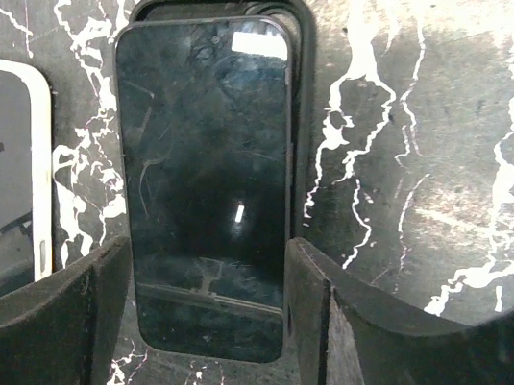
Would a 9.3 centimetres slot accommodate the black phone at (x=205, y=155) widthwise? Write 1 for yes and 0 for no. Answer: 1
